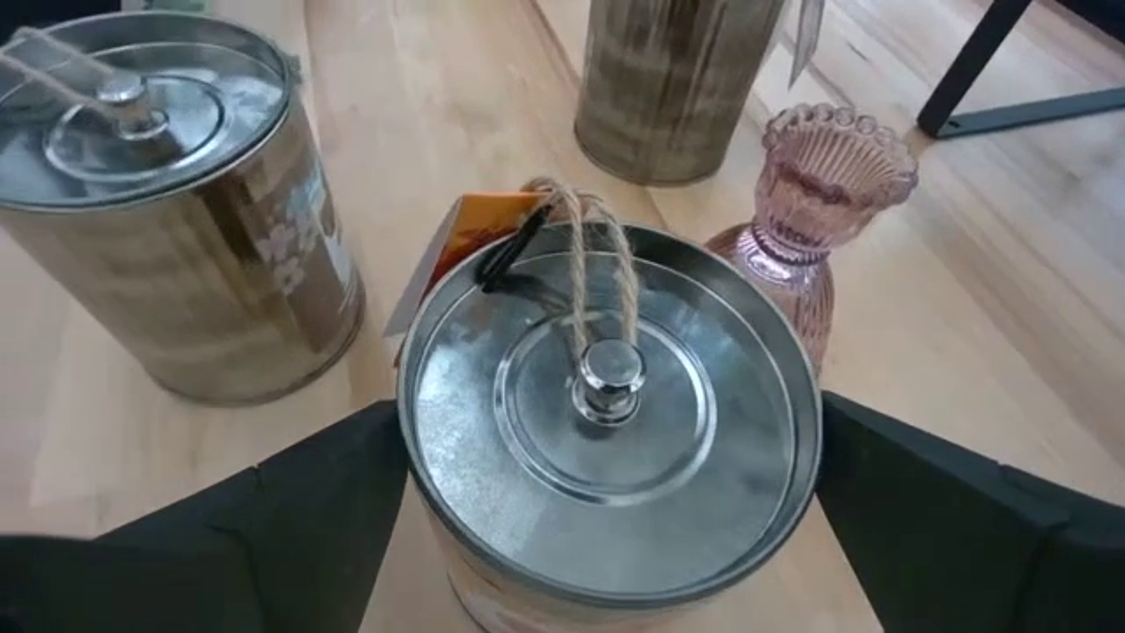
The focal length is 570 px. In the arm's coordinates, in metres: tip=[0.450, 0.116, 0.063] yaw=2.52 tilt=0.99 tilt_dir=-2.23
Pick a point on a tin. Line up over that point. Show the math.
Tin: pixel (610, 414)
Spot straight below the gripper: (613, 416)
Error right in the image ~ -0.002 m
Error up in the image ~ -0.004 m
Image right, in the arm's axes = (cos(yaw), sin(yaw)) = (cos(2.52), sin(2.52)) = (-0.813, 0.582)
Image up, in the arm's axes = (-sin(yaw), cos(yaw)) = (-0.582, -0.813)
Move = error right * image right + error up * image up = -0.002 * (-0.813, 0.582) + (-0.004) * (-0.582, -0.813) = (0.004, 0.002) m
Goal = tip + move = (0.450, 0.116) + (0.004, 0.002) = (0.454, 0.118) m
Length of the move = sqrt(0.004**2 + 0.002**2) = 0.004 m
Lined up before the move (within 0.02 m)? 0.004 < 0.02, so yes
